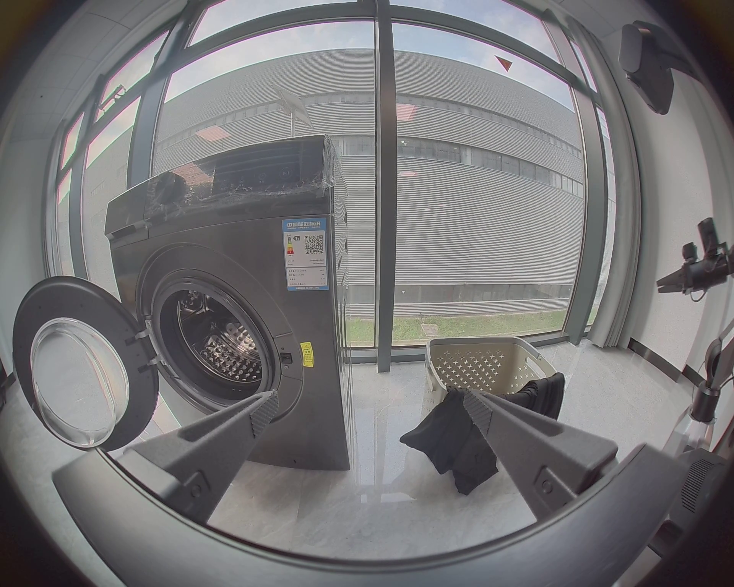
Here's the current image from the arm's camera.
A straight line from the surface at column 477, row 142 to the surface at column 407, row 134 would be 37 centimetres long.
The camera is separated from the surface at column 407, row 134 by 76 centimetres.
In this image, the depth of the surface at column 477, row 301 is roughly 106 centimetres.
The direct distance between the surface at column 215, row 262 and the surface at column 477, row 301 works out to 118 centimetres.
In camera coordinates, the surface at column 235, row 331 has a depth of 62 centimetres.
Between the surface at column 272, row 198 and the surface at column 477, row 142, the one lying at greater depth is the surface at column 477, row 142.
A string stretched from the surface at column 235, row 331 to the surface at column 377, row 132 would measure 95 centimetres.
